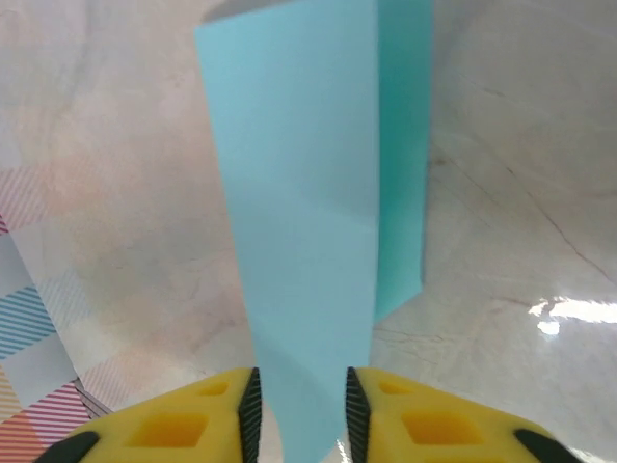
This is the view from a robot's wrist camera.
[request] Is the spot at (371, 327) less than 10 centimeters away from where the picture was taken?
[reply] No
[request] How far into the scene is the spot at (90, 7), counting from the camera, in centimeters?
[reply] 20.8 centimeters.
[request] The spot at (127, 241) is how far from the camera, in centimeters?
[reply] I'd say 29.2 centimeters.
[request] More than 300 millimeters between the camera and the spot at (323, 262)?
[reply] No
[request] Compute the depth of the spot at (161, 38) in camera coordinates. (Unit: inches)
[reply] I'd estimate 7.1 inches.
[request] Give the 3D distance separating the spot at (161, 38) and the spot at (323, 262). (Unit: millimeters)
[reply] My estimate is 123 millimeters.
